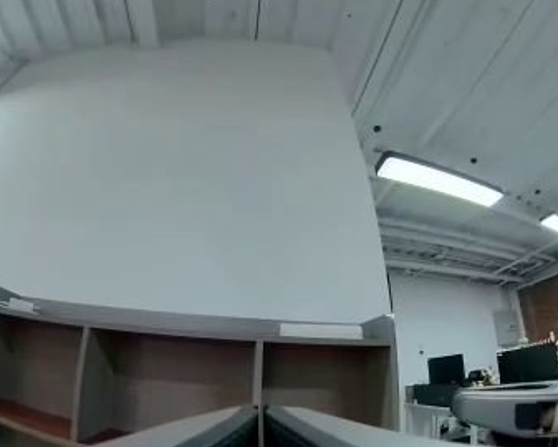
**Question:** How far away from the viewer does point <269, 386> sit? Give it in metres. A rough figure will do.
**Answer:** The camera is 0.4 m from point <269, 386>.

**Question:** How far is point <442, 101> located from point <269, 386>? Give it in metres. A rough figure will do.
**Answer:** Roughly 2.1 m in a straight line.

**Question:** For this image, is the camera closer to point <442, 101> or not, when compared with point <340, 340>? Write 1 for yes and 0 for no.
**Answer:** 0

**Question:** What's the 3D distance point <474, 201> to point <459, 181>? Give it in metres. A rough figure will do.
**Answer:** It's about 0.3 m.

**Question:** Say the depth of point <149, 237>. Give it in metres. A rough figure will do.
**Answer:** Estimated at 0.6 m.

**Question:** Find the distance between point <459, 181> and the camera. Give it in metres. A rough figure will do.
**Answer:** Roughly 1.6 m from the viewpoint.

